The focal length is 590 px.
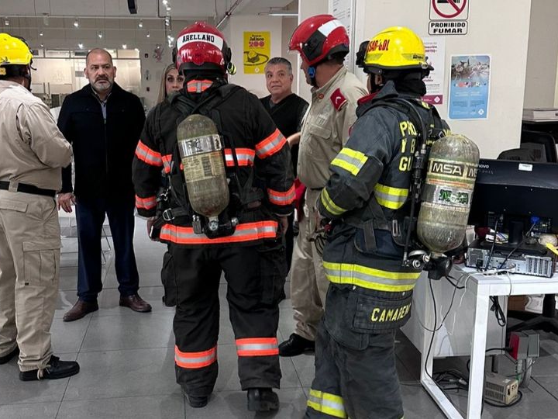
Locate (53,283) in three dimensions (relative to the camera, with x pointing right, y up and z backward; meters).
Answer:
(-1.18, -0.39, -3.03)

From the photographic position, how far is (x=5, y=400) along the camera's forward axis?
2.81 m

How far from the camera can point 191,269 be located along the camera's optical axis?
8.54 ft

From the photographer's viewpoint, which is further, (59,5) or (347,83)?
(59,5)

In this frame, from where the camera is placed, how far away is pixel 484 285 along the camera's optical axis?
2.47 m

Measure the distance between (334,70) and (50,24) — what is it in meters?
19.1

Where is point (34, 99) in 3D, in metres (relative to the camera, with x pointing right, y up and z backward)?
(-1.21, 0.54, -2.87)

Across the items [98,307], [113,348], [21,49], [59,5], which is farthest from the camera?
[59,5]

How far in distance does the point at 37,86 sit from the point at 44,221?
59.5 ft

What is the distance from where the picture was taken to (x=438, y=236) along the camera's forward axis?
2.12 metres

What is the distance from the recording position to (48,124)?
284 cm

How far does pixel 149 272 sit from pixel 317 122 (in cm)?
251

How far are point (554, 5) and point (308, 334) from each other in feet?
15.9

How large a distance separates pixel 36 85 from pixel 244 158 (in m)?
18.9

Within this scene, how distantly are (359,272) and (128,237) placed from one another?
86.3 inches

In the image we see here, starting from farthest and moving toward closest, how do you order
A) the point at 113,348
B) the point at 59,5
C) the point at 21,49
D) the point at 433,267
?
the point at 59,5
the point at 113,348
the point at 21,49
the point at 433,267

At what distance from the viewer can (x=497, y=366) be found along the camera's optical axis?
309cm

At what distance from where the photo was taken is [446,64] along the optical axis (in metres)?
3.36

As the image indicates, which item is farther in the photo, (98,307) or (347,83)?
(98,307)

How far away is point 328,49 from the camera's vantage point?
9.31ft

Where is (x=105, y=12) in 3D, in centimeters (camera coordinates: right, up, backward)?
(-395, 450, -1326)

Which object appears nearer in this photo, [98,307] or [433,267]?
[433,267]

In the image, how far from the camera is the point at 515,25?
11.0 ft
